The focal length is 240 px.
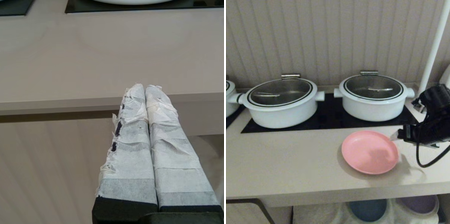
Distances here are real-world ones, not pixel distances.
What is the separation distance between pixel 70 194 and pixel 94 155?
5.71 inches

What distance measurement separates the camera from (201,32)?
449mm

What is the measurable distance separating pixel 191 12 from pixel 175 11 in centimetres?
3.6

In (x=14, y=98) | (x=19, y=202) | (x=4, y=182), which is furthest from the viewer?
(x=19, y=202)

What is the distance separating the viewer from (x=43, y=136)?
0.380 metres

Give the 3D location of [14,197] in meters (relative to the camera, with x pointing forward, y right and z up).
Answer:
(0.514, -0.199, -0.177)

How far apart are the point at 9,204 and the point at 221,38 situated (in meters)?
0.541

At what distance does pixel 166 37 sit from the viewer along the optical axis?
17.46 inches

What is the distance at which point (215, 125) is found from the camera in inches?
15.32

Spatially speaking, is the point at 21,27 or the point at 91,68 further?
the point at 21,27

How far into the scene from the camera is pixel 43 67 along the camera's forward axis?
0.389 meters

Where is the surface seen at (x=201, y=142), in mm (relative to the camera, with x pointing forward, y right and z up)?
(791, 296, -102)

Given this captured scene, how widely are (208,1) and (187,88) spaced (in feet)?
1.101

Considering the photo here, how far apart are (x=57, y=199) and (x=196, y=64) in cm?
38.6

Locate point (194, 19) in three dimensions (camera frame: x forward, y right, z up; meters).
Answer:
(0.489, 0.168, 0.189)

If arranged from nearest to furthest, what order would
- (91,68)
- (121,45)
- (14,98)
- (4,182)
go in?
(14,98) → (91,68) → (121,45) → (4,182)

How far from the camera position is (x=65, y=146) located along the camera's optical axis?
0.397 m

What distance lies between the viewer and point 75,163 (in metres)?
0.429

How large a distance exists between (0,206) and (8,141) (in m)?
0.233

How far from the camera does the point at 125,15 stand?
20.33 inches

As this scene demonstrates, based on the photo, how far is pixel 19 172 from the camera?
44.8 cm

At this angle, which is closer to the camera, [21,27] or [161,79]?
[161,79]

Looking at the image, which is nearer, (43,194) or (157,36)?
(157,36)
